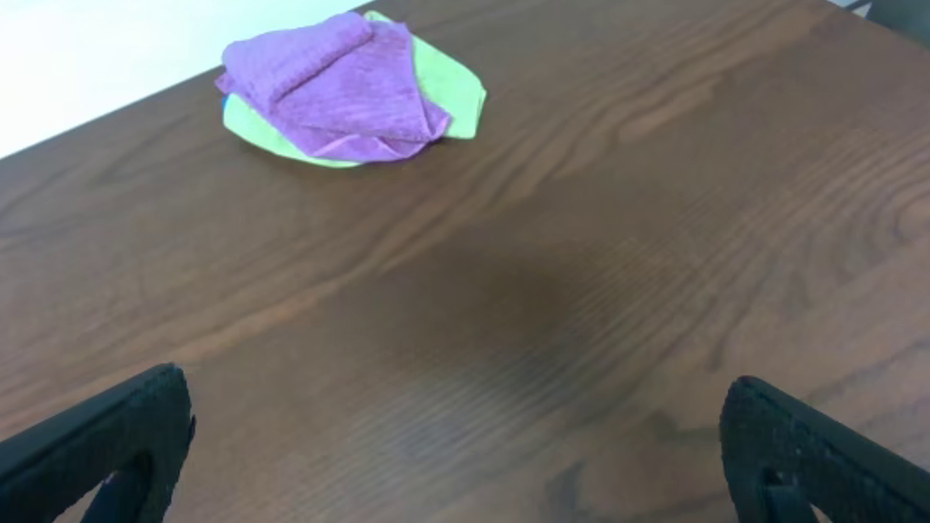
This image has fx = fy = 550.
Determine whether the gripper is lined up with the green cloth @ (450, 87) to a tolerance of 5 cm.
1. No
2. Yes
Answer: 2. Yes
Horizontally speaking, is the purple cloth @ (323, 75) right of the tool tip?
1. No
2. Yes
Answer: 1. No
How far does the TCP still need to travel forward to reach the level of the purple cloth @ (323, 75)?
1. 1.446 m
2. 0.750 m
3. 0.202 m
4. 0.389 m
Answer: 4. 0.389 m
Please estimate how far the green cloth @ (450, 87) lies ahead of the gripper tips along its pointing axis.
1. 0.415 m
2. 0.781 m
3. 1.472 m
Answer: 1. 0.415 m
